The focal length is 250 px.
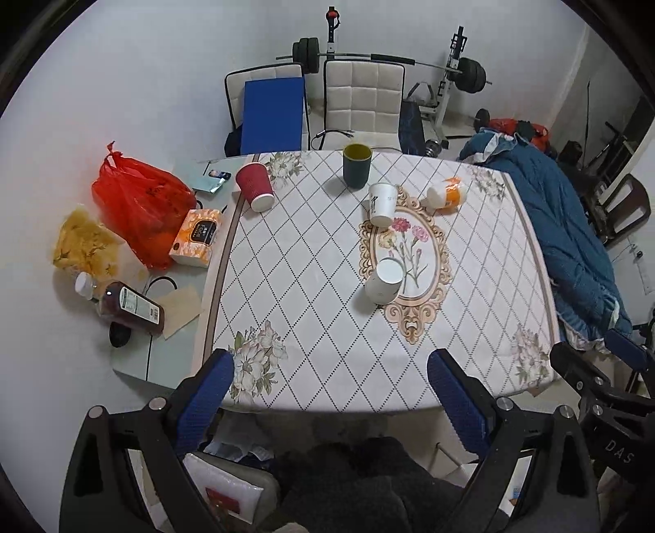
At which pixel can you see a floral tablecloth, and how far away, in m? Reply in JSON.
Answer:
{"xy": [319, 312], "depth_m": 0.508}

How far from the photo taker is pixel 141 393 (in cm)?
55.3

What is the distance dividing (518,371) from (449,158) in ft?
6.24

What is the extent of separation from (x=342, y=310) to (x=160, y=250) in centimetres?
46.3

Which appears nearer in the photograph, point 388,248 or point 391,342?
point 391,342

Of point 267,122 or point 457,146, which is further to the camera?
point 457,146

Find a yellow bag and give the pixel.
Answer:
[84,244]

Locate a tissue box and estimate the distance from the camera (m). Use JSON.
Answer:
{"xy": [197, 238], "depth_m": 0.525}

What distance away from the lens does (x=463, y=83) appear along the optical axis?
136.5 centimetres

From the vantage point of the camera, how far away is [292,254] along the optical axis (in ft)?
1.85

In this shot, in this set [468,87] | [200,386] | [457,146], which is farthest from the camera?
[457,146]

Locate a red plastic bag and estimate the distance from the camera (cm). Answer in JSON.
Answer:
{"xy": [141, 205], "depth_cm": 45.6}

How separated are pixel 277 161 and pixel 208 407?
0.74 meters

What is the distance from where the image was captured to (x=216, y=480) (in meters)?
0.53

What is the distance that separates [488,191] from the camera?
2.124ft

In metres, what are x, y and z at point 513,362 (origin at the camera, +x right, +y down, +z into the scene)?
(0.426, 0.195, 0.442)

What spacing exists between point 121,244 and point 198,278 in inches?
8.55

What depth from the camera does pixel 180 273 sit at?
1.819 feet

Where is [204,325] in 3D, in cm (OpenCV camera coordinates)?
(-27.5, 10.3, 49.9)

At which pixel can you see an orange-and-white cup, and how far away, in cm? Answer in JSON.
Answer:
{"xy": [447, 193], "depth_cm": 55.5}

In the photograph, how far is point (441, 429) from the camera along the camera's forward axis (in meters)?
0.99

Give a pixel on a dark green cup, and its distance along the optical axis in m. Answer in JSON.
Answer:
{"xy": [357, 165], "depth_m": 0.556}

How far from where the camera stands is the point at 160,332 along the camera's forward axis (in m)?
0.48
